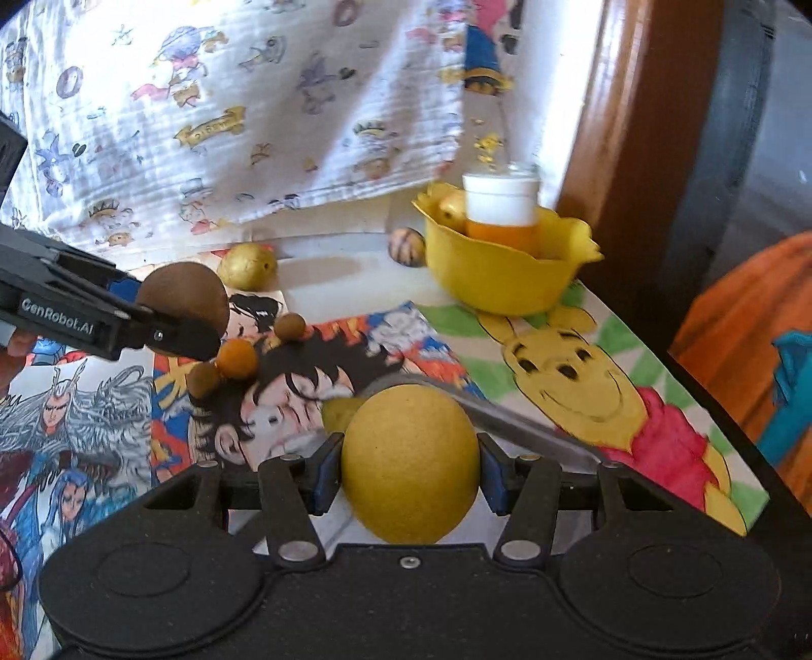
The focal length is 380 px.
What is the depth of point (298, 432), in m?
0.265
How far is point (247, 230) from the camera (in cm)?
40.5
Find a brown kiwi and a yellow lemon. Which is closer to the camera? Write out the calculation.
Brown kiwi: pixel (187, 290), depth ≈ 17.5 cm
Yellow lemon: pixel (410, 455), depth ≈ 10.9 cm
Depths: 10.9 < 17.5
Answer: yellow lemon
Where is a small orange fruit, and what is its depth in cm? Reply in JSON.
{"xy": [238, 363], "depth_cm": 28.0}
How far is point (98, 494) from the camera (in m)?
0.183
